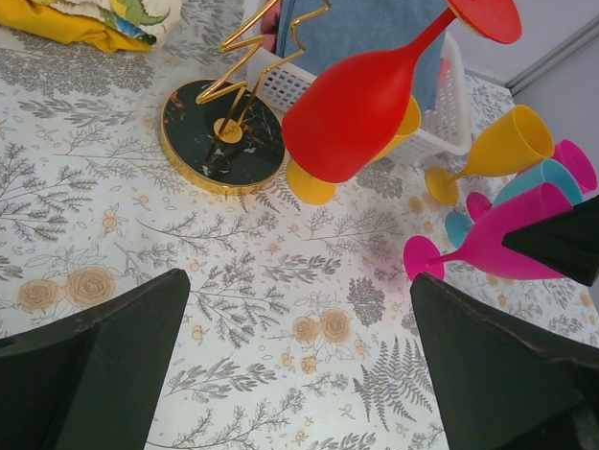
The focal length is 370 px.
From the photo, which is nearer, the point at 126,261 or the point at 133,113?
the point at 126,261

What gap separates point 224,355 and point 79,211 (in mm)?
200

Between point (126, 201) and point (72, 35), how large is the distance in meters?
0.196

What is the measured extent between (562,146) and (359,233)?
1.066 feet

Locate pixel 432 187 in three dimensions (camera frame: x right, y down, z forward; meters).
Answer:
(0.221, -0.062, 0.617)

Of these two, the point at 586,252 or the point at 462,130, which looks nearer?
the point at 586,252

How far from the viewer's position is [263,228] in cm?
44.6

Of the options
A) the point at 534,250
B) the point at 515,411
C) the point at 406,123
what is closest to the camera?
the point at 515,411

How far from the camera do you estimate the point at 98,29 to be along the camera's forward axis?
41.4 centimetres

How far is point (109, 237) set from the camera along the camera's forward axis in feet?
1.198

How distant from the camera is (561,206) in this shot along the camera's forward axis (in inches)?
13.42

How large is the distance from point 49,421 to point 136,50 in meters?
0.490

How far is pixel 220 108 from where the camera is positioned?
0.458 m

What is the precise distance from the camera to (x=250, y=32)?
411 millimetres

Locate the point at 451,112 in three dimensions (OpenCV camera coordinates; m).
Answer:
(0.232, -0.171, 0.565)

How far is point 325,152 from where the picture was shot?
29.5 centimetres

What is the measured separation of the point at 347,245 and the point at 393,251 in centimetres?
7.7

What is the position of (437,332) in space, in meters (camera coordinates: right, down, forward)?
(0.045, 0.035, 0.119)

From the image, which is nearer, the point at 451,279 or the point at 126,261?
the point at 126,261

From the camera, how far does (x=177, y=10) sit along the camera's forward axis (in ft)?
1.479

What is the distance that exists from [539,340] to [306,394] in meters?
0.352

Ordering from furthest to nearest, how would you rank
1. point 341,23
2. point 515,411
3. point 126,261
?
point 341,23 → point 126,261 → point 515,411

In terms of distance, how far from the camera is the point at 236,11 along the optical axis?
567 mm
